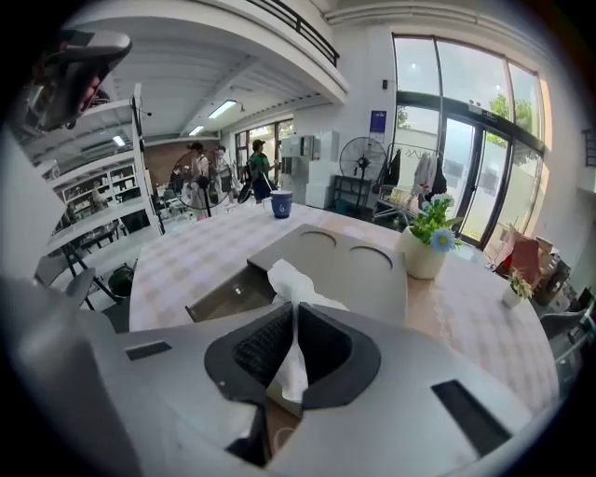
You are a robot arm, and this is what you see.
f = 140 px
Q1. Which has the larger depth value, the box at (358, 279) or the surface at (375, 212)? Use a full sentence.
A1. Given the box at (358, 279) and the surface at (375, 212), the farther one from the lens is the surface at (375, 212).

Q2. Please tell me the depth of the surface at (324, 283) as seen from the camera. Report lengths in m. Use a full sentence.
A2. The z-distance from the camera to the surface at (324, 283) is 0.2 m.

Q3. Of the surface at (420, 170) and the surface at (356, 195), which one is farther from the camera? Use a full sentence.
A3. Of the surface at (356, 195) and the surface at (420, 170), the camera is farther from the surface at (356, 195).

Q4. Tell me the depth offset from the surface at (183, 252) to the surface at (346, 125). Report lengths in m. Use a full sentence.
A4. The depth offset of the surface at (346, 125) relative to the surface at (183, 252) is 2.1 m.

Q5. Please report the distance between the lens and the surface at (325, 160). Report lengths in m. Use a full sentence.
A5. From the lens, the surface at (325, 160) is about 2.7 m away.

Q6. Can you measure the box at (358, 279) to the surface at (375, 212) (m)? Use a full sentence.
A6. From the box at (358, 279) to the surface at (375, 212) it is 2.9 m.

Q7. What distance is there between the surface at (420, 170) and the surface at (183, 252) (m)? Use a full sentence.
A7. The estimated distance from the surface at (183, 252) to the surface at (420, 170) is 3.1 m.

